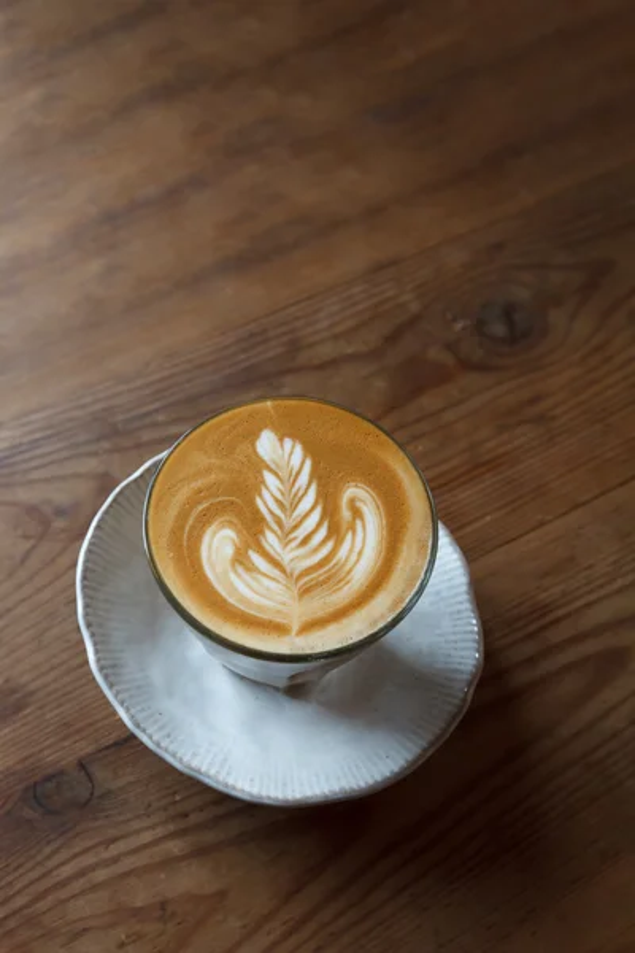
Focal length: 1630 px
The glass cup has a width of 3.4 inches.
The real-world distance between the white saucer seen at (257, 717) and the glass cup seen at (283, 661) is approximately 1.7 inches.
In camera coordinates, the white saucer has a depth of 20.9 inches.
Edge to edge, the white saucer spans 4.9 inches.
The true width of the latte is 3.6 inches.
